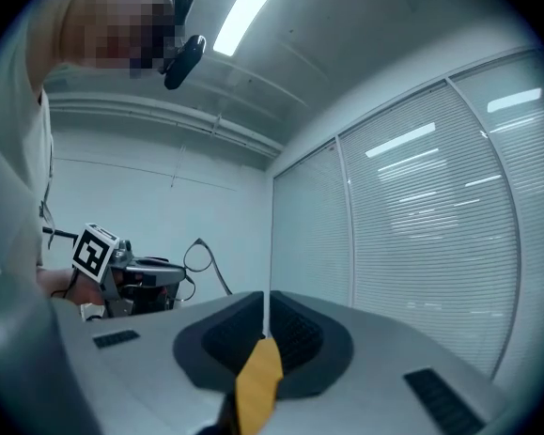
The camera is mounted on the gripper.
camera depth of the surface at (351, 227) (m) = 1.00
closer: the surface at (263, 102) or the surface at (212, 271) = surface at (212, 271)
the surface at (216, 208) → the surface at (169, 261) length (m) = 0.90
